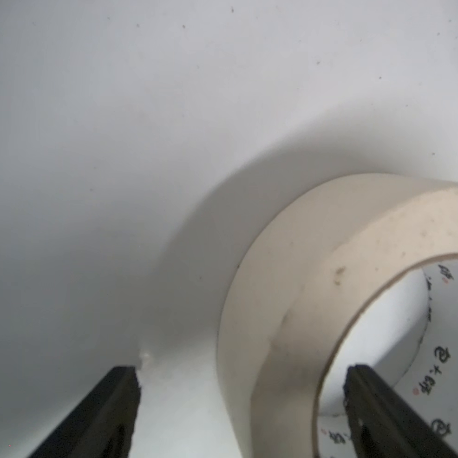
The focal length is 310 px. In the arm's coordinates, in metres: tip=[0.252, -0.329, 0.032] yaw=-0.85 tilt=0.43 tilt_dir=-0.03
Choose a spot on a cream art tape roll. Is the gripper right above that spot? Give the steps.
Cream art tape roll: at (343, 287)
Where the gripper would land: (241, 385)
Gap right in the picture ≈ 0.019 m
Gap up in the picture ≈ 0.035 m
Picture right, in the arm's axes = (cos(yaw), sin(yaw)) = (cos(-0.85), sin(-0.85)) = (0.660, -0.751)
Picture up, in the arm's axes = (-sin(yaw), cos(yaw)) = (0.751, 0.660)
Move = gap right × picture right + gap up × picture up = 0.019 × (0.660, -0.751) + 0.035 × (0.751, 0.660) = (0.039, 0.009) m
Target = tip + move = (0.252, -0.329) + (0.039, 0.009) = (0.291, -0.320) m
Distance to move = √(0.039² + 0.009²) = 0.040 m
Lined up (within 0.02 m)? 0.040 ≥ 0.02, so no
